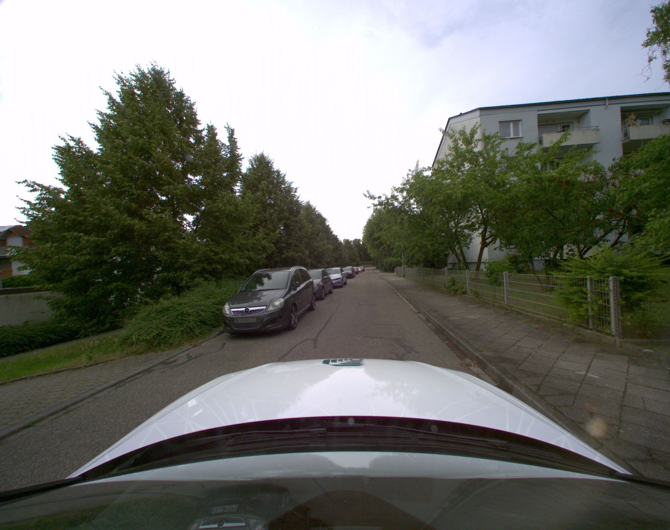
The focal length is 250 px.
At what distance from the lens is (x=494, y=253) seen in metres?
19.2

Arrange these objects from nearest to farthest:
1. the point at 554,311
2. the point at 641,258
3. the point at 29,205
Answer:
the point at 641,258
the point at 554,311
the point at 29,205

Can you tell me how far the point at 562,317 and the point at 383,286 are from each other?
13.0 metres

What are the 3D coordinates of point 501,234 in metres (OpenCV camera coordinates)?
(5.98, -1.07, 9.27)

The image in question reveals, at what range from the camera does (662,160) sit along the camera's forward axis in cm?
287

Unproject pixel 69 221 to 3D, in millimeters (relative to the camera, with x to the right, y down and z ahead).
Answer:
(-8384, -1302, 7792)

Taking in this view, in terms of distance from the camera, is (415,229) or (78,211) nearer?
(78,211)

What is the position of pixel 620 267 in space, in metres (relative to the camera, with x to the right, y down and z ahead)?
(4.44, 0.06, 3.96)

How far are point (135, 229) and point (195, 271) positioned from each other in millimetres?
2077

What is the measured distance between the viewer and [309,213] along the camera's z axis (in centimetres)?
3347

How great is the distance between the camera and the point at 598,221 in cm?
638

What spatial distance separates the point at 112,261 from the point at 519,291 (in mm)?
11758

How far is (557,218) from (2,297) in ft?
67.6

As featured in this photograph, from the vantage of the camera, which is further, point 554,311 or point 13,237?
point 13,237

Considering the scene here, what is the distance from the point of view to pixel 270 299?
5.83 m

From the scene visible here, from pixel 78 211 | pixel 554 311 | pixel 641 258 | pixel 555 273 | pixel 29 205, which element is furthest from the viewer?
pixel 29 205

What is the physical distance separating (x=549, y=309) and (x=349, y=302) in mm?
6392

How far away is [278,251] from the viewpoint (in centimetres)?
1875

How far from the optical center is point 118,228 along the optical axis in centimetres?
761

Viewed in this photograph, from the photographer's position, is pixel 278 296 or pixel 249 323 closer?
pixel 249 323

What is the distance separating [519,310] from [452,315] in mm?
1498

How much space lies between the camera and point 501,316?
238 inches

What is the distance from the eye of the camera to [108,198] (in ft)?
25.5
